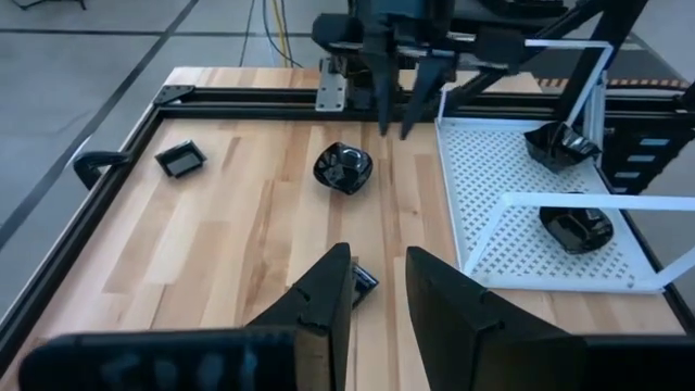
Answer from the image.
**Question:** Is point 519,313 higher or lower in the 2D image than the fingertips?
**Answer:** Point 519,313 is lower in the 2D image.

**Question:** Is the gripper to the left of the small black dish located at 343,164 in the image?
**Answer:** no

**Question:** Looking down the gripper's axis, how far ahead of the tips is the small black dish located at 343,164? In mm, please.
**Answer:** Around 411 mm to go.

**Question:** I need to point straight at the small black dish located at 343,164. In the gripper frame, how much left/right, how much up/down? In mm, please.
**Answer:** You'd move 22 mm to the left and 75 mm down.

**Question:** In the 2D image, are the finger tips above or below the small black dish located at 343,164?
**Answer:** The finger tips appear below the small black dish located at 343,164 in the 2D image.

